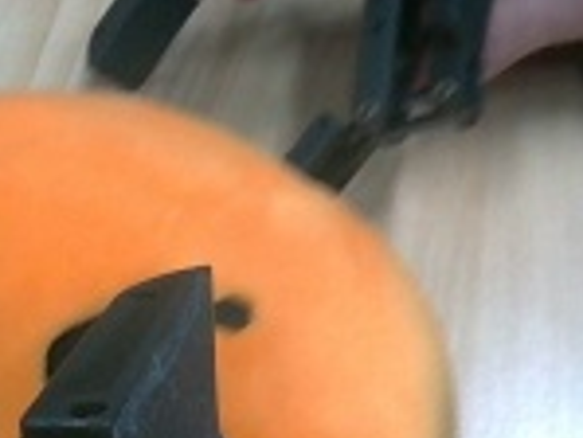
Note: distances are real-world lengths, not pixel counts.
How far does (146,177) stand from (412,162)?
168 mm

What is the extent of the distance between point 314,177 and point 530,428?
92mm

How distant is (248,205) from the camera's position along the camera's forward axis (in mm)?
133

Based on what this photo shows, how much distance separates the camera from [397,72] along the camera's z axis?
23.7 centimetres

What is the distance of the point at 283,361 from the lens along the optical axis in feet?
0.383

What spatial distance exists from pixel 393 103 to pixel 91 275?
0.138 metres

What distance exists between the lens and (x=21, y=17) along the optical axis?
318mm

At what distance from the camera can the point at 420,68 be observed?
0.770ft

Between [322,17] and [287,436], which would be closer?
[287,436]

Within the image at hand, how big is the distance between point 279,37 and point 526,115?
0.311ft

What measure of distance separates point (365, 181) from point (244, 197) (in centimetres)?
15.0

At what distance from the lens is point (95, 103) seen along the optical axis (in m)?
0.151

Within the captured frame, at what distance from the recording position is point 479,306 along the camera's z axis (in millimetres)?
252

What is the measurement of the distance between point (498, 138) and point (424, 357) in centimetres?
18.8

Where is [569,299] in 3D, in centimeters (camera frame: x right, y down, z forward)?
(8.6, 2.5, 25.7)

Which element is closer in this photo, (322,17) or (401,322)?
(401,322)

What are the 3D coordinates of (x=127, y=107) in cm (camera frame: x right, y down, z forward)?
(-2.8, -1.9, 15.2)

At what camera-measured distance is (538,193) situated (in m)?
0.284

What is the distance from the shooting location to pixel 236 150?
0.478 feet

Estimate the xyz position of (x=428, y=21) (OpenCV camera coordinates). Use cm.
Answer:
(3.7, -5.2, 23.2)

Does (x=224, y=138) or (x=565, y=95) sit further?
(x=565, y=95)

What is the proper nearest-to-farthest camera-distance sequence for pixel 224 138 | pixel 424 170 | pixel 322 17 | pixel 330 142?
pixel 224 138
pixel 330 142
pixel 424 170
pixel 322 17

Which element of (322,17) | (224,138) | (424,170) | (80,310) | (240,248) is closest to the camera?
(80,310)
